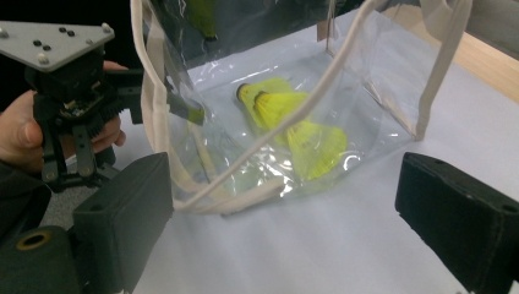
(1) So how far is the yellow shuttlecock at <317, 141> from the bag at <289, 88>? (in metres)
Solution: 0.079 m
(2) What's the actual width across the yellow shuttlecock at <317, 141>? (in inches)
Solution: 2.5 in
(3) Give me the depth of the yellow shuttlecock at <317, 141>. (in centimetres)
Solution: 29.7 cm
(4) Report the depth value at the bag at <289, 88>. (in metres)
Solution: 0.330 m
